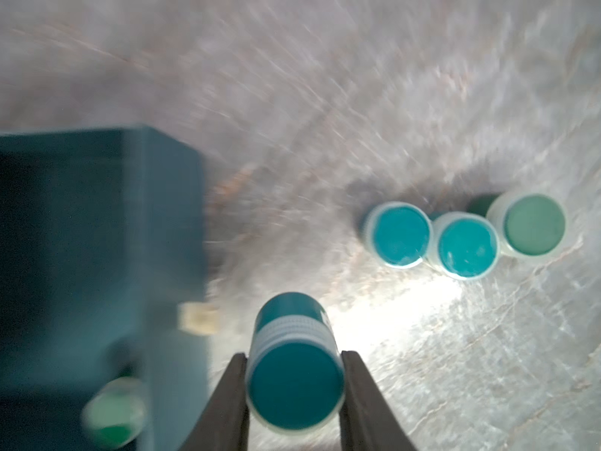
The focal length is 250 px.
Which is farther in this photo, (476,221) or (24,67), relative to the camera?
(24,67)

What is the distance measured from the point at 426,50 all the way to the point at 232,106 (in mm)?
127

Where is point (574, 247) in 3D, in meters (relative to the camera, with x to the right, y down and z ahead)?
(0.171, 0.013, 0.166)

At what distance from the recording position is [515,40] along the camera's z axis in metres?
0.157

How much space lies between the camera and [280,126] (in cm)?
16.7

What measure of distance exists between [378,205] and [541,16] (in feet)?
0.460

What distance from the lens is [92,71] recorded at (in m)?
0.170

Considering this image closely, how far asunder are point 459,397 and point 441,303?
0.062 meters

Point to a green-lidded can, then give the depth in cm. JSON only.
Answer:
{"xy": [115, 413], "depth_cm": 15.1}

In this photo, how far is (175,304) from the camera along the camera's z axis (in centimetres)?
13.8

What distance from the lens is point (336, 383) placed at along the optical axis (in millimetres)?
71

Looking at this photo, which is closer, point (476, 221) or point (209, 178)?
point (476, 221)

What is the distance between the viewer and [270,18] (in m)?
0.162

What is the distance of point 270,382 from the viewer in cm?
7.0

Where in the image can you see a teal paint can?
[294,387]

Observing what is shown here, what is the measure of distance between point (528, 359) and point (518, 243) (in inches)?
3.49

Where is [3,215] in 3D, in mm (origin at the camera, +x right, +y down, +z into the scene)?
(-222, -7, 178)

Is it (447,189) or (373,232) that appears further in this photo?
(447,189)

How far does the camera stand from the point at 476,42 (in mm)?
158
